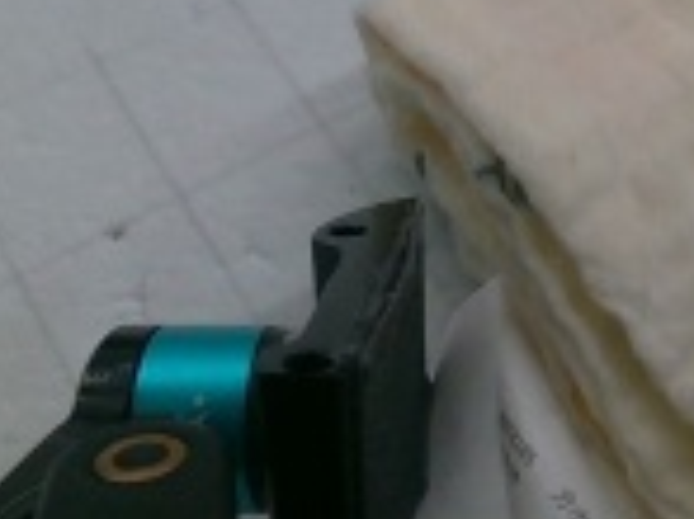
is point (148,186) further away than 59 millimetres from cam
1: No 2: Yes
Answer: 2
Which of point (469,233) or point (224,120) is the shorter distance from the camera?
1: point (469,233) 2: point (224,120)
Answer: 1
How far would I have to move to get from point (262,219) to point (469,233) in a straight line?
1: 29 millimetres 2: 64 millimetres
Answer: 1
How far is point (139,200) from me, looking through this camera?
1: 128 millimetres 2: 415 millimetres 3: 71 millimetres 4: 231 millimetres
Answer: 1
Roughly how far is point (139,200) from point (148,186) in the actual scene? A rough figure will do.
Answer: 2 millimetres
Check whether the distance from the camera to point (262,219) exceeds 70 millimetres.
1: No 2: Yes
Answer: 2
what depth is point (68,337) at
1: 120 millimetres 2: 73 millimetres
Answer: 1
